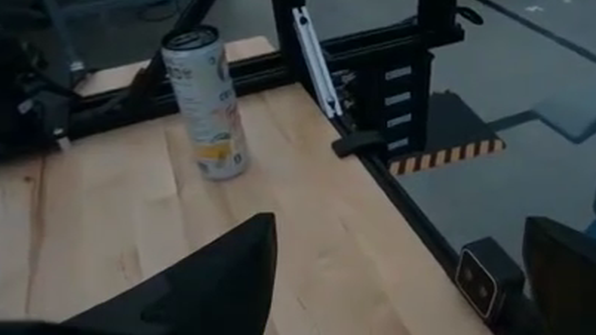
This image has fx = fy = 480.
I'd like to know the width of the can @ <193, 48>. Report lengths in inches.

2.1 in.

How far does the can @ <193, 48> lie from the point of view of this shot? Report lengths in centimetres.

43.8 cm.

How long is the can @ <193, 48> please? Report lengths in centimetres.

15.7 cm.

